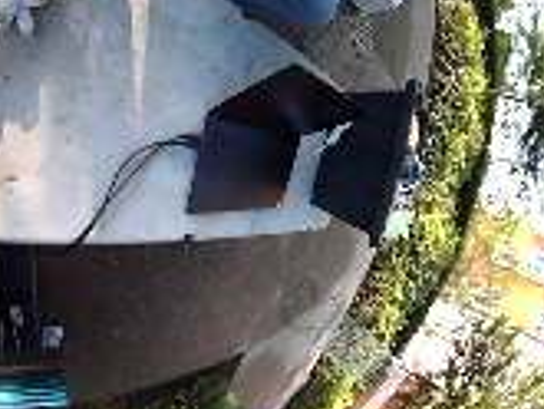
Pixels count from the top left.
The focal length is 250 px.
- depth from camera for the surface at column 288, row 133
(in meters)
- 0.709 m
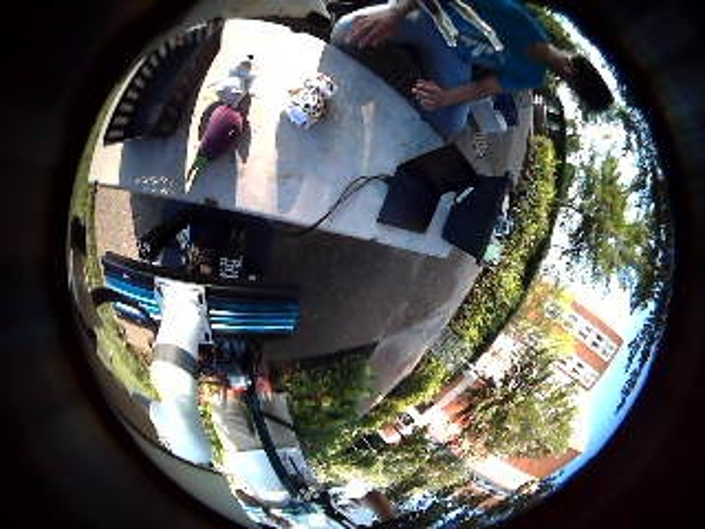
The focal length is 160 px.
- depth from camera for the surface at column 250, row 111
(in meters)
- 0.293 m
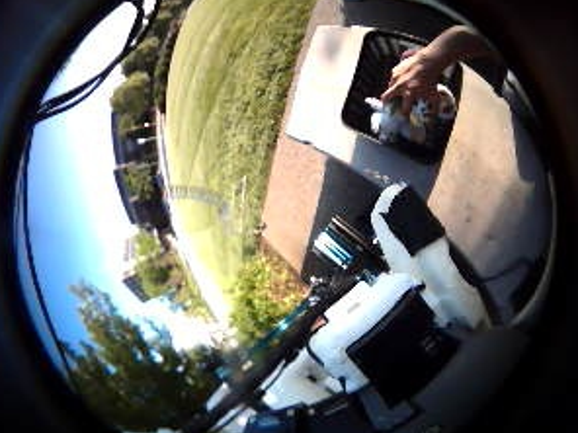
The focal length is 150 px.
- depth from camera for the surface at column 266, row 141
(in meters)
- 1.516 m
